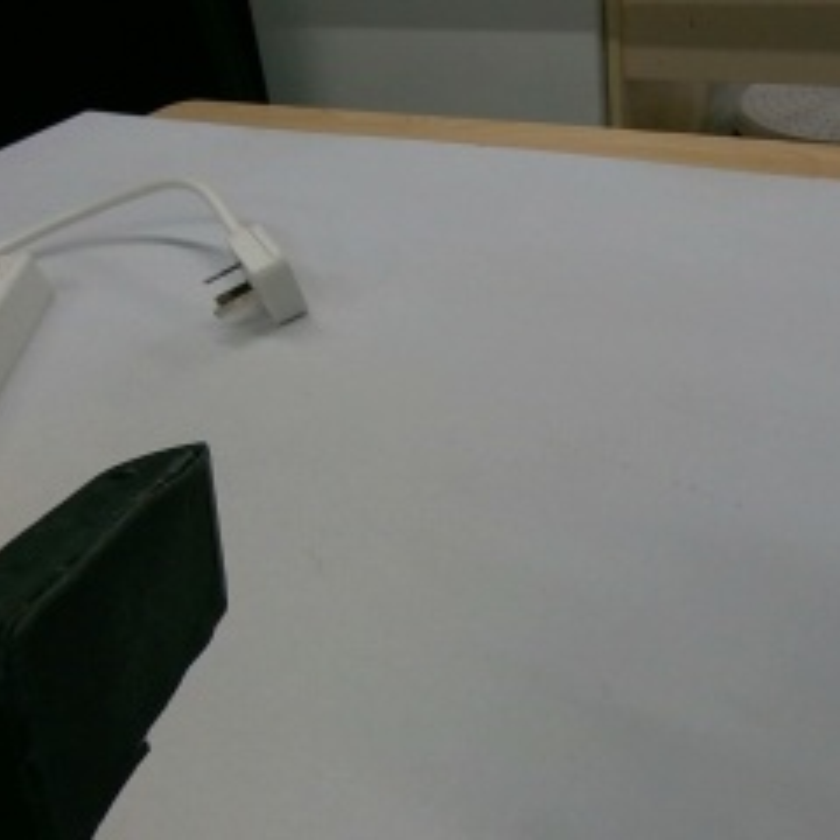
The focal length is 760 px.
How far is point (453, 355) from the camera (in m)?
0.306
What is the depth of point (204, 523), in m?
0.087
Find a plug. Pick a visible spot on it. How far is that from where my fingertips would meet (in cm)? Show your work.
Where the fingertips would meet: at (562, 463), depth ~ 11.2 cm
Plug: at (260, 285), depth ~ 32.3 cm
Forward = object depth - fingertip depth = 32.3 - 11.2 = 21.1 cm
Right of the fingertips ~ -11.2 cm
Down from the fingertips ~ -6.3 cm
Total distance = sqrt(forward**2 + right**2 + down**2) = sqrt(21.1**2 + (-11.2)**2 + (-6.3)**2) = 24.7 cm
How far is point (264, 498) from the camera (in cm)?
25.6
